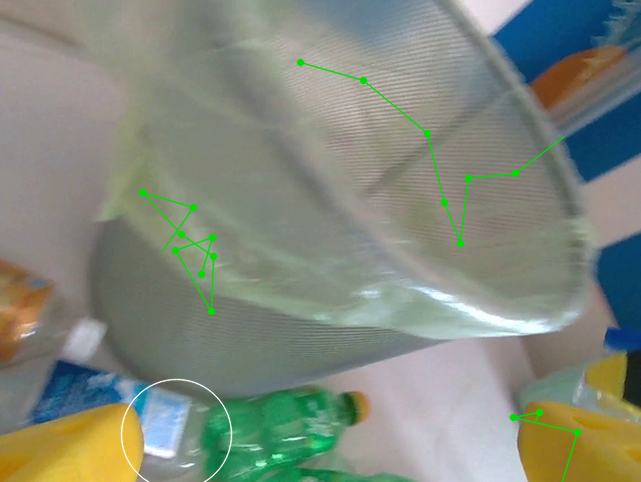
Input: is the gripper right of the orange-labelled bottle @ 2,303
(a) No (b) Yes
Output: b
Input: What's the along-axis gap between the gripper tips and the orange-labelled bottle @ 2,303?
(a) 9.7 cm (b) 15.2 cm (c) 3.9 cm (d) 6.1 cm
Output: b
